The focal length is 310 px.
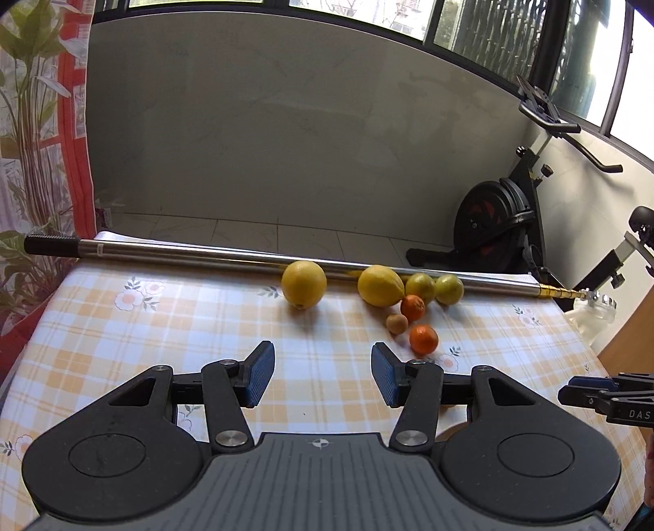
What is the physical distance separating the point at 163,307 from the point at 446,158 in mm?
1428

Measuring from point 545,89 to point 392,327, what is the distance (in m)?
1.832

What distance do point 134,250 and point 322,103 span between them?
1063mm

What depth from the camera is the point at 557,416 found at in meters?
0.055

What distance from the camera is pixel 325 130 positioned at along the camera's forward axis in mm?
1214

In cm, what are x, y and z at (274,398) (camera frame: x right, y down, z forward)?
(-4.6, 11.8, 27.6)

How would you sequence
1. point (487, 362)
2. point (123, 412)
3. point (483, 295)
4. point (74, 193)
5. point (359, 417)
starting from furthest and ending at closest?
point (74, 193) > point (483, 295) > point (487, 362) > point (359, 417) > point (123, 412)

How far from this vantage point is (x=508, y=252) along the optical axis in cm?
108.6

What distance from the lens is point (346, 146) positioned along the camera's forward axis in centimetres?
127.0

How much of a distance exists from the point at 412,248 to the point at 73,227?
1.432 m

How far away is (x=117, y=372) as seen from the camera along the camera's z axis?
0.810ft

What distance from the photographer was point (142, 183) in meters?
1.223

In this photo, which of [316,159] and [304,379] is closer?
[304,379]

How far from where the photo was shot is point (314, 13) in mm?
951

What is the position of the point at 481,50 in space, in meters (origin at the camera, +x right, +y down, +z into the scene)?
(0.860, -1.215, 1.129)

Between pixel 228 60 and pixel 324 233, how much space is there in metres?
0.935

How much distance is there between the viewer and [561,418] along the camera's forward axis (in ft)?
0.177

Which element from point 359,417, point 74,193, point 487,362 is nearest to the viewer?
point 359,417

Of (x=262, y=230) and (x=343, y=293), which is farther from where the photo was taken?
(x=262, y=230)

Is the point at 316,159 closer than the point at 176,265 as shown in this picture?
No

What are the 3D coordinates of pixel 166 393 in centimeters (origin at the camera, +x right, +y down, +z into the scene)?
(-4.5, 3.4, 7.6)

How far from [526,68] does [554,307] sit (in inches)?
63.24

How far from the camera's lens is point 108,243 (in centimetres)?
35.6
